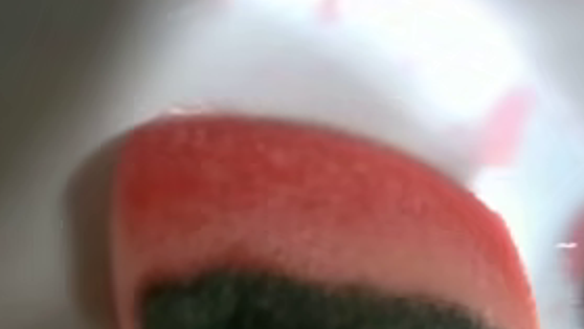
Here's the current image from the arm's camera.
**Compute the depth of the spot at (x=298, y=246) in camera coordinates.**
Approx. 7.9 cm

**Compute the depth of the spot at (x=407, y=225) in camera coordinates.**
Approx. 8.6 cm

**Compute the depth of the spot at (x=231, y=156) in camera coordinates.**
Approx. 8.2 cm

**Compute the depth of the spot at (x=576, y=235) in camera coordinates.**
Approx. 11.1 cm

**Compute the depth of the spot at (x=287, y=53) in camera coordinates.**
Approx. 8.1 cm

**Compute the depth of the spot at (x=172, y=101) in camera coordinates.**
Approx. 8.0 cm

